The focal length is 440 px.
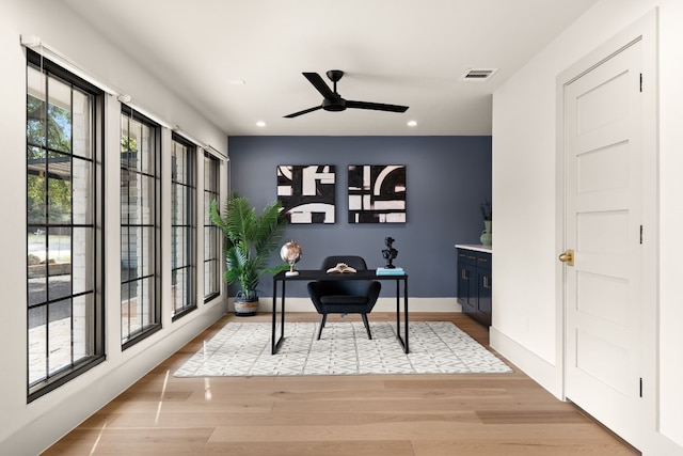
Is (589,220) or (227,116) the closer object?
(589,220)

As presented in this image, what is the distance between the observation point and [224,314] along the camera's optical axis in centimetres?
601

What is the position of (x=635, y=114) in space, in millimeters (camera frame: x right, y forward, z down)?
(1484, 2240, -571)

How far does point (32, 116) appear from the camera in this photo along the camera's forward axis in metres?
2.40

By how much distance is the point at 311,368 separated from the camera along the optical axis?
3.62m

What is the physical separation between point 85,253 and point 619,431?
3.35 meters

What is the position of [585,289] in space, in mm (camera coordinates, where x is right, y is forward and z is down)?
(1487, 2707, 377)

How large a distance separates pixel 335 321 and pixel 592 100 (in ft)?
12.5

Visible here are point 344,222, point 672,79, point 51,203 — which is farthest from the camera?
point 344,222

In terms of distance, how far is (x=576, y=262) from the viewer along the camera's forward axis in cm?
278

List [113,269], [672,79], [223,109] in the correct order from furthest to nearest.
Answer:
[223,109] > [113,269] > [672,79]

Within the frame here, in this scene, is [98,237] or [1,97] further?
[98,237]

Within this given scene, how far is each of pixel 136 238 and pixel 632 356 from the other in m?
3.51

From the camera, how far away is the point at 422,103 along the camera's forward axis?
4.66 meters

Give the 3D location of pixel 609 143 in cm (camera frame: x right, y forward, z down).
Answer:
(148, 245, -46)

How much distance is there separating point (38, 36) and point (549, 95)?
3.19 meters

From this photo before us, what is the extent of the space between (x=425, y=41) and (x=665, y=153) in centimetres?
170

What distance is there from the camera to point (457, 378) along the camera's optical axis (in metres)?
3.38

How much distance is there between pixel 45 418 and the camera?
2338 millimetres

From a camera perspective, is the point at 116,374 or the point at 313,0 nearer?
the point at 313,0

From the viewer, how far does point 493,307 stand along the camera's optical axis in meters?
4.27

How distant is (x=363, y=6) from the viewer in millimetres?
2643

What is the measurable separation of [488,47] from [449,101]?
139cm
